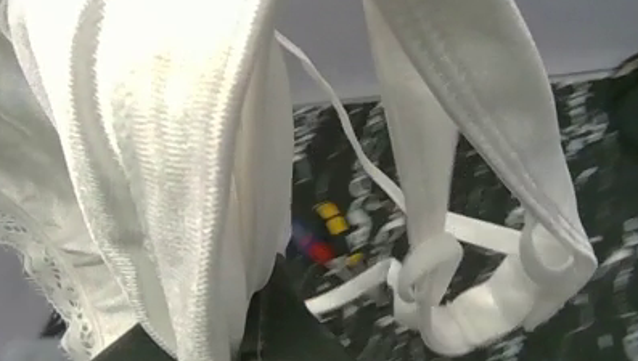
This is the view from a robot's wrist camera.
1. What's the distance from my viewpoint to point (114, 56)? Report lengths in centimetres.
About 9.2 cm
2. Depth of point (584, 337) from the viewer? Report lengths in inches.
About 22.0 in
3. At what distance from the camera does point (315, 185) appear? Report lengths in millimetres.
About 797 mm
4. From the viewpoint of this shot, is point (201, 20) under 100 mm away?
Yep
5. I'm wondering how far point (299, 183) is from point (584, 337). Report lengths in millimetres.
About 362 mm
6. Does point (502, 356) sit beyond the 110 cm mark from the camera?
Nope
